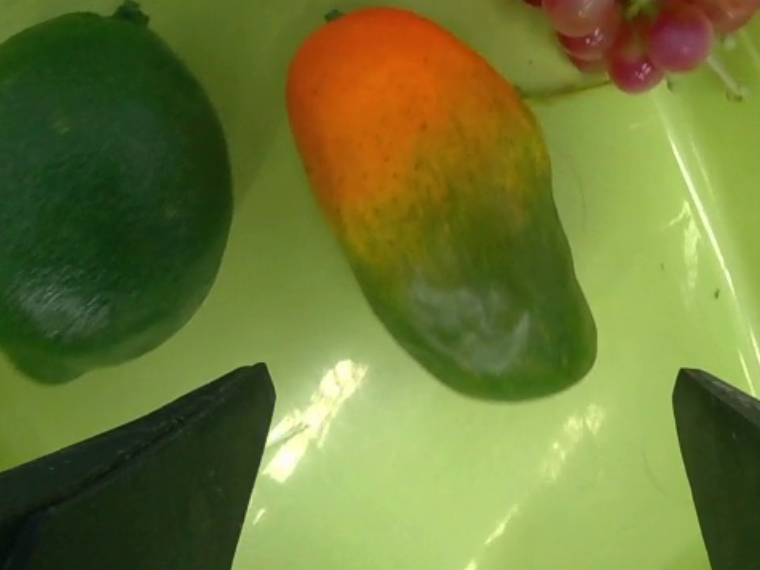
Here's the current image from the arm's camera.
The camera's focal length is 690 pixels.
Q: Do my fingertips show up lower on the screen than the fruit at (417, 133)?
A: Yes.
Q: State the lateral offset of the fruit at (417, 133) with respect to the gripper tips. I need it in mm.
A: Looks like 12 mm to the left.
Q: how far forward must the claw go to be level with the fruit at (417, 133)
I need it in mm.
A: 52 mm.
